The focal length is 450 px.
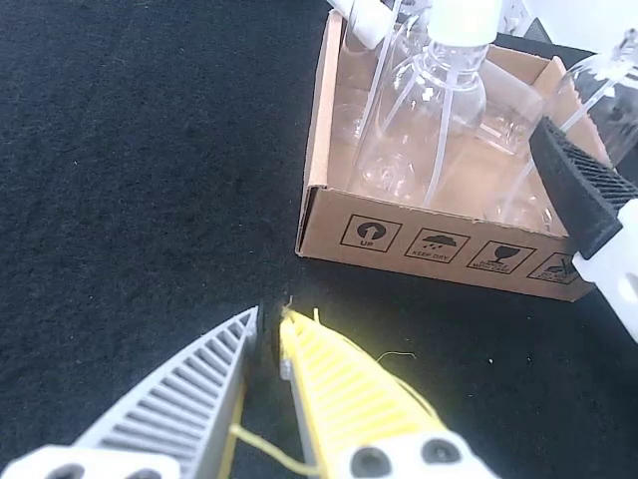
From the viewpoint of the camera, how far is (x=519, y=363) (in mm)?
216

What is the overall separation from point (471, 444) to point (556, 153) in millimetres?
126

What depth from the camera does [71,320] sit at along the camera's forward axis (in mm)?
191

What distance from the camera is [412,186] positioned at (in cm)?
26.5

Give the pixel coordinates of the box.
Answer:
[329,161]

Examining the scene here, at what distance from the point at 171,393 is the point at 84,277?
5.17 inches

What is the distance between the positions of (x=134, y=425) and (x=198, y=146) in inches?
7.72

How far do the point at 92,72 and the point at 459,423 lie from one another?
0.278 meters

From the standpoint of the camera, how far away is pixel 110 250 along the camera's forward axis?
212 millimetres

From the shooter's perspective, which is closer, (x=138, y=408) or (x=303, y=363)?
(x=138, y=408)

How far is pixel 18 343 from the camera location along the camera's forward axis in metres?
0.182

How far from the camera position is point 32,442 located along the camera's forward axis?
0.539 ft

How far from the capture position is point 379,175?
0.870 ft

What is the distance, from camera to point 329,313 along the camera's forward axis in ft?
0.699

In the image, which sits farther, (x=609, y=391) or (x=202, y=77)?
(x=202, y=77)

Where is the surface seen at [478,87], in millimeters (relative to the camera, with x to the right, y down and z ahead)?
(68, -59, 182)

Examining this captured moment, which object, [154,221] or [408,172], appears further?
[408,172]

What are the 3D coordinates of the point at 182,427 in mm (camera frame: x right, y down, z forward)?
(-24, 36, 85)
